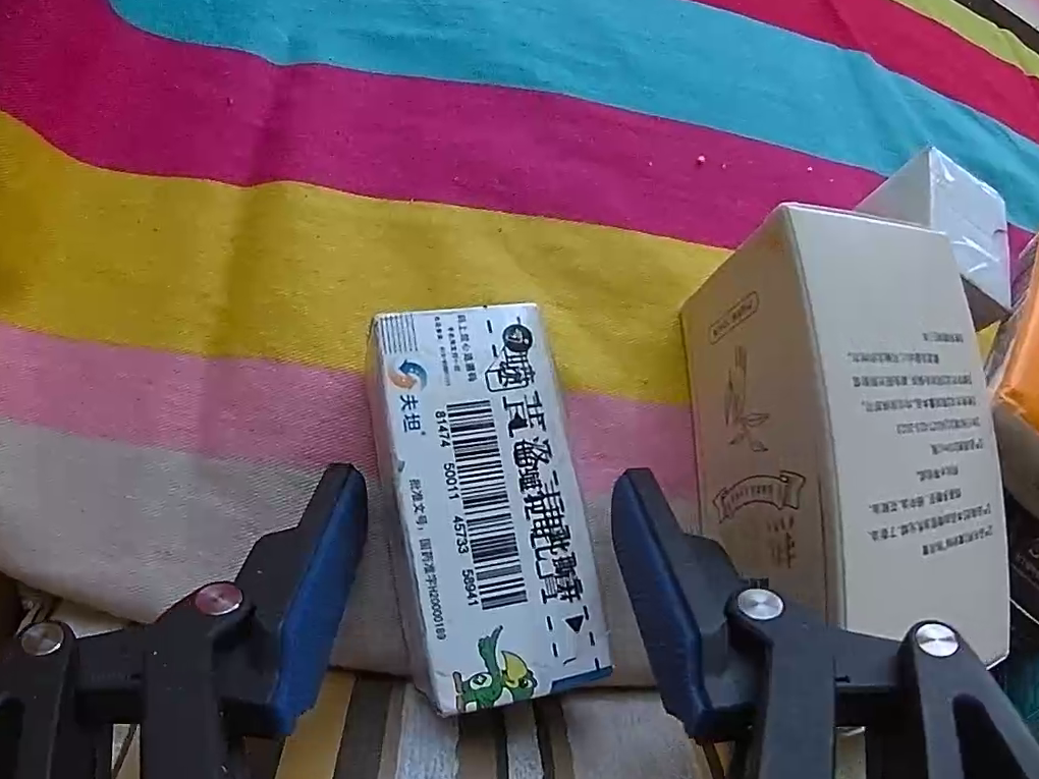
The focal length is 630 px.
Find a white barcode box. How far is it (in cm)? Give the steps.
Pixel: (493, 508)
Endpoints: (395, 519), (578, 485)
Span in the image = sqrt((578 - 395)**2 + (519 - 485)**2) = 186 px
Physical span ~ 3.2 cm
Distance = focal length * physical span / span in the image = 630 * 3.2 / 186 = 10.8 cm
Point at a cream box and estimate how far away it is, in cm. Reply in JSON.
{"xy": [854, 428], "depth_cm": 8.9}
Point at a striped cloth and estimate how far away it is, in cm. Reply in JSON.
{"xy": [498, 20], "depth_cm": 17.7}
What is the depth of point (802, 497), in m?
0.093
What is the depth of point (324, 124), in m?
0.153
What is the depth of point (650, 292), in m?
0.150
